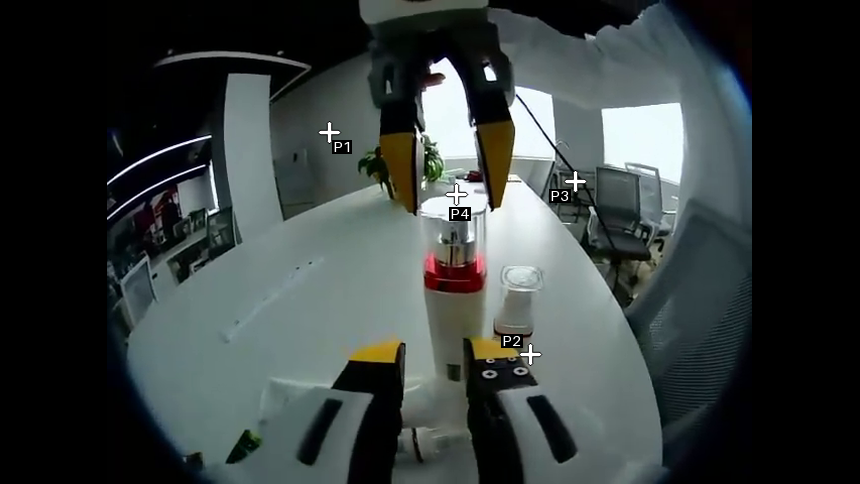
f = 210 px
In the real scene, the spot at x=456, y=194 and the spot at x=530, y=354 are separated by 0.84 m, point to point.
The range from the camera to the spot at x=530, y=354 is 0.19 m.
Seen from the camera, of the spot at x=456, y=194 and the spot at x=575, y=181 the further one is the spot at x=575, y=181.
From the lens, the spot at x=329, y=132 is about 2.43 m away.
